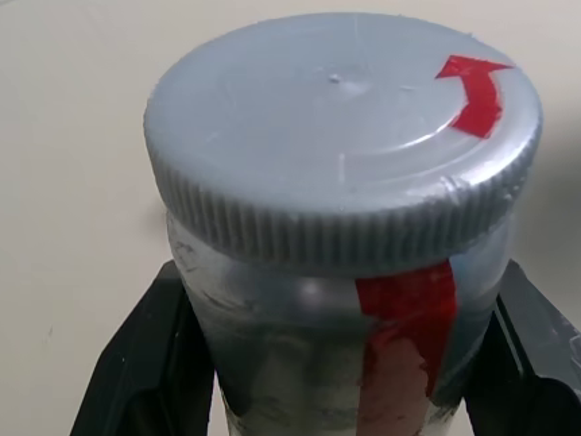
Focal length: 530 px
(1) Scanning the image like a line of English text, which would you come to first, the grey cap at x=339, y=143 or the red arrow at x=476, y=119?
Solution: the grey cap
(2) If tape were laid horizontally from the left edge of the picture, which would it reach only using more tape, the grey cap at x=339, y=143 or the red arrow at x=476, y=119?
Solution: the red arrow
